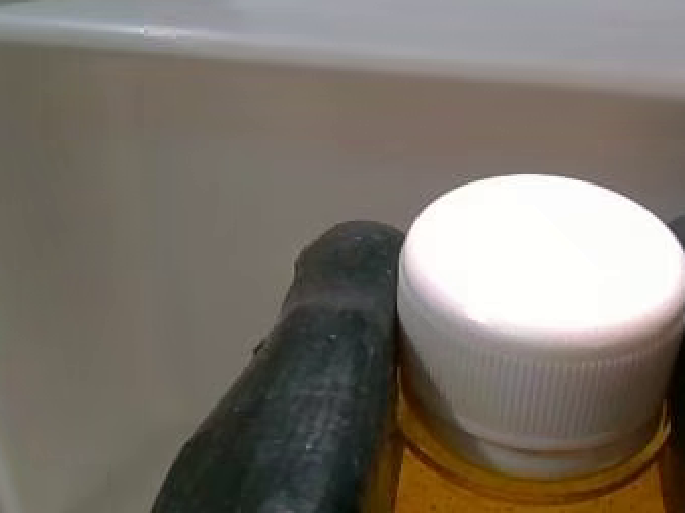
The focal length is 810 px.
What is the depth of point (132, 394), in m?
0.353
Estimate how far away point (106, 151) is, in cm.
29.7
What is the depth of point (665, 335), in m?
0.072
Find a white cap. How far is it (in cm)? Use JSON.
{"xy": [544, 309], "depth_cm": 7.0}
